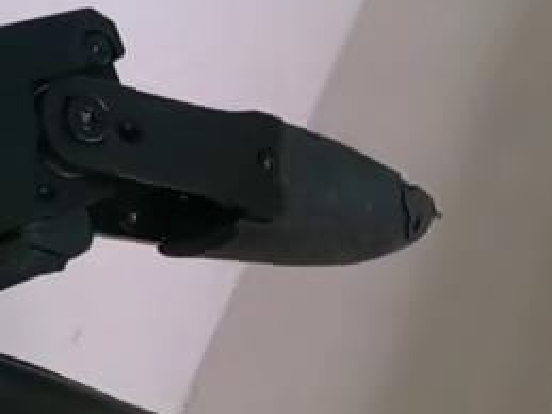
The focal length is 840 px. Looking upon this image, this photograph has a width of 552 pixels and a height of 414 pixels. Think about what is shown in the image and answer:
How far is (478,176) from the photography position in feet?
2.602

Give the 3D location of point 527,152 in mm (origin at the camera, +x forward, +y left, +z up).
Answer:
(800, -225, 49)

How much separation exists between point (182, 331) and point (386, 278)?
199 millimetres

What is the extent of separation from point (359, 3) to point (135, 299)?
15.57 inches

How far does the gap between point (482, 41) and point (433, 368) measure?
1.019ft

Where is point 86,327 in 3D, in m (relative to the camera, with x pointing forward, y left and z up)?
(0.508, 0.118, -0.074)

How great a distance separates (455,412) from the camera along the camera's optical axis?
739mm

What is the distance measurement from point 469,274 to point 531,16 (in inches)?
10.13

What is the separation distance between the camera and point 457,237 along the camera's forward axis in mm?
777

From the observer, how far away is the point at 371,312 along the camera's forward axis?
75.1cm

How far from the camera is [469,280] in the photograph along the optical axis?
0.768 meters

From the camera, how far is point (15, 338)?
438mm

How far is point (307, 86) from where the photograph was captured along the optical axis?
0.746 meters

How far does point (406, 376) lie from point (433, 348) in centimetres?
3.5

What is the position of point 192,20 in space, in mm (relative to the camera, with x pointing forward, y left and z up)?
(511, 51, 114)

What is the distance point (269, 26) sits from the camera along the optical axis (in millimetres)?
628

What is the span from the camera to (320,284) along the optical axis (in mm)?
750

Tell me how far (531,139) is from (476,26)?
0.120 meters
